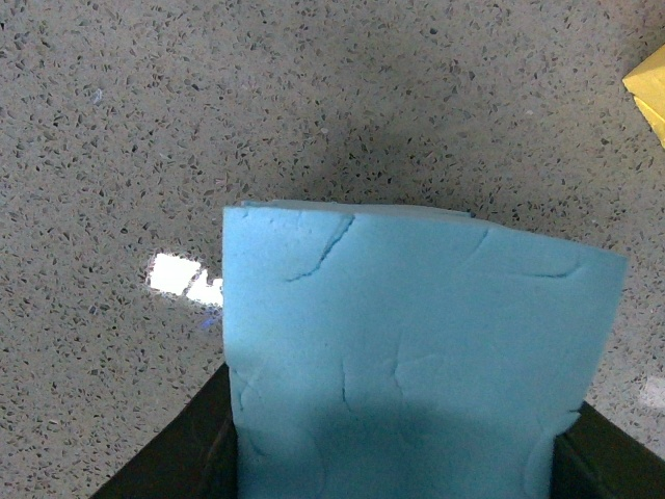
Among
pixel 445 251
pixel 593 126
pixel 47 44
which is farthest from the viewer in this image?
pixel 593 126

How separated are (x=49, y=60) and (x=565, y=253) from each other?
0.19m

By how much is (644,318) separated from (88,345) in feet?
0.83

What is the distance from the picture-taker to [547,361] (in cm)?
6.4

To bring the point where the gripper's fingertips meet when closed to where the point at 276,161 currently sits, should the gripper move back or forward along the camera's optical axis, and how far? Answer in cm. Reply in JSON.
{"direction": "forward", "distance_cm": 7.2}

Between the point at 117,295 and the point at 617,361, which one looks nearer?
the point at 117,295

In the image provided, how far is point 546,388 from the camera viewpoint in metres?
0.07

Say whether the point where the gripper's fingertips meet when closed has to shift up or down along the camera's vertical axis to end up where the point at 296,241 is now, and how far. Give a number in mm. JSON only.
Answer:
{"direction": "up", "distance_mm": 23}

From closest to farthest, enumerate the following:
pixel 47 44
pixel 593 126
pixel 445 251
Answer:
pixel 445 251 → pixel 47 44 → pixel 593 126

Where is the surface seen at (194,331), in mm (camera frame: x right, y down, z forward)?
(-60, 33, 181)

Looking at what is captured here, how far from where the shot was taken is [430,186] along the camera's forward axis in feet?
0.59

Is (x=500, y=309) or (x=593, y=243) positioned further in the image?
(x=593, y=243)

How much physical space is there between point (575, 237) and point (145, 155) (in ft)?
0.63

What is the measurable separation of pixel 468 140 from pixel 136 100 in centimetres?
13.9

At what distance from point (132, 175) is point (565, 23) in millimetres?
195

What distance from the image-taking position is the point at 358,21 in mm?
170

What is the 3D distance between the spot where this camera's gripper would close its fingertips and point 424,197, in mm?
97

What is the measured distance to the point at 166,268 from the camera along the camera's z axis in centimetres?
17.5

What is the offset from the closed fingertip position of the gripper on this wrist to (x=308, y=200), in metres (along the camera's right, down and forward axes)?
(-0.019, -0.045, 0.075)

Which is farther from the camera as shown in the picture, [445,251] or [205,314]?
[205,314]

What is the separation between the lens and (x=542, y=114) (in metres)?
0.18

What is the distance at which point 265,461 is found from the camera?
0.221 ft

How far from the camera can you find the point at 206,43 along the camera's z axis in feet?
0.54

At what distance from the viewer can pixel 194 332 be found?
18.1 cm

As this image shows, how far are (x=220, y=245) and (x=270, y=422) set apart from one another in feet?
0.40

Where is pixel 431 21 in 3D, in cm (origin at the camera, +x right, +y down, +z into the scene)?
(4.2, -9.8, 17.3)

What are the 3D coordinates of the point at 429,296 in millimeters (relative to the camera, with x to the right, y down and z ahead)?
(15, 6, 62)
